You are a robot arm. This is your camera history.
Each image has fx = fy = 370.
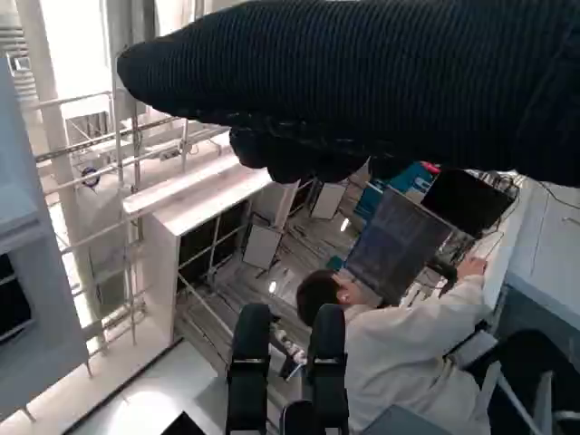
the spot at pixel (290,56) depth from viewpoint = 64 mm
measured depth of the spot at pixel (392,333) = 832 mm
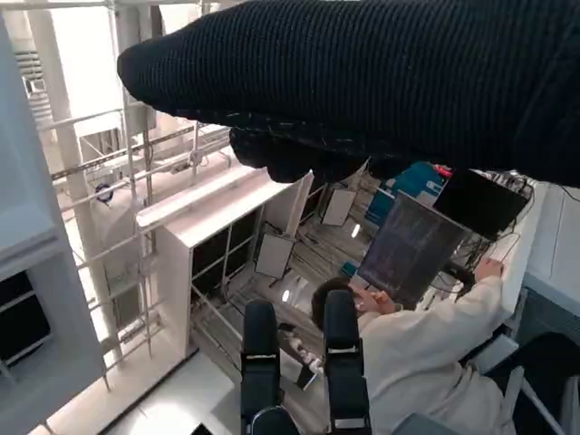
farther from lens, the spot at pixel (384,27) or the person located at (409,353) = The person located at (409,353)
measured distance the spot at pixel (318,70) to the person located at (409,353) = 853 mm
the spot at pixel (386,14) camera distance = 64 mm
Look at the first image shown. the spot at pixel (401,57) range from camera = 58 mm
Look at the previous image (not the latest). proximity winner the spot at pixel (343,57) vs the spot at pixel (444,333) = The spot at pixel (343,57)
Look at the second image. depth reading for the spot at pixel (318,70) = 69 mm
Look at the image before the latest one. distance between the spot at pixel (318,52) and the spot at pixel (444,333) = 868 mm
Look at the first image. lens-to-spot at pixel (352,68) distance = 61 mm
